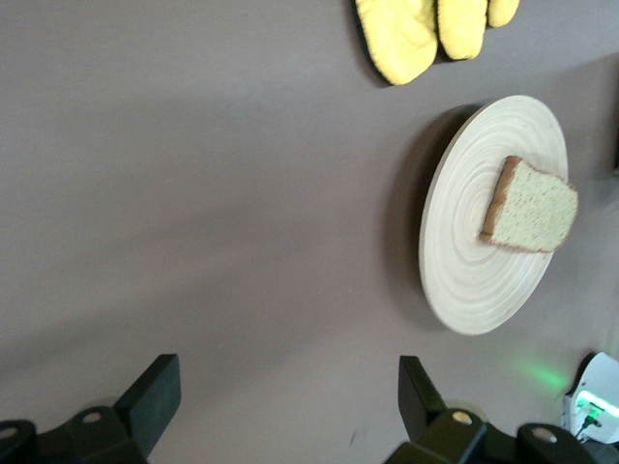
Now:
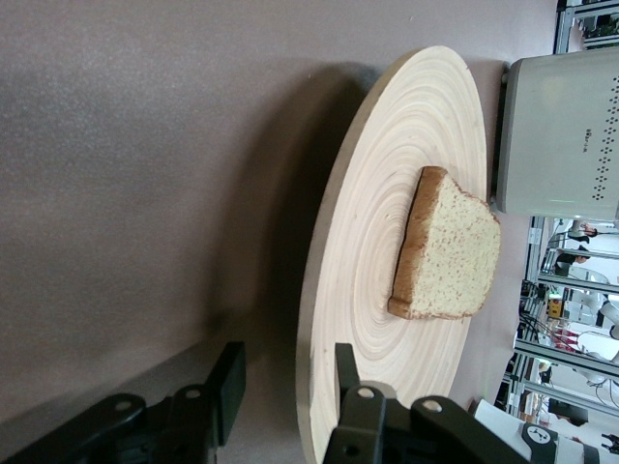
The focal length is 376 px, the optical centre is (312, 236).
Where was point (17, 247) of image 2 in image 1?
[341, 193]
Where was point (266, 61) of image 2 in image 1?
[414, 120]
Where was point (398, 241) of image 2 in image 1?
[488, 200]
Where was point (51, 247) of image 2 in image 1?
[347, 193]
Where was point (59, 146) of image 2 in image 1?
[351, 164]
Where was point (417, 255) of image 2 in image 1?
[498, 208]
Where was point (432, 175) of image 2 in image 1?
[512, 161]
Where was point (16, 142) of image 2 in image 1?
[343, 164]
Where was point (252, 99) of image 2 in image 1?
[407, 137]
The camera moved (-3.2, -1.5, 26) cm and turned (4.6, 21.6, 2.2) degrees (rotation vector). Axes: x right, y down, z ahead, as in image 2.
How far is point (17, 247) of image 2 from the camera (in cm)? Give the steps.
Match in image 1: (341, 193)
Lens distortion: small
Corrected for the turn = (341, 193) rotated by (-4.6, -21.6, -2.2) degrees = (195, 224)
Disparity in x = 195 - 17 = 178 px
Pixels from centre = 195 - 312 = -117 px
Depth = (focal length · move right - pixels from centre · move ahead) / disparity = (376 · (-3.2) - (-117) · 26) / 178 = (-1203.2 - (-3042)) / 178 = 1838.8 / 178 = 10.3 cm
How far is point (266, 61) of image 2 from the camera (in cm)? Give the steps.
Match in image 1: (414, 120)
Lens distortion: small
Corrected for the turn = (414, 120) rotated by (-4.6, -21.6, -2.2) degrees = (265, 154)
Disparity in y = 154 - 61 = 93 px
Pixels from centre = 154 - 236 = -82 px
Depth = (focal length · move down - pixels from centre · move ahead) / disparity = (376 · (-1.5) - (-82) · 26) / 93 = (-564 - (-2132)) / 93 = 1568 / 93 = 16.9 cm
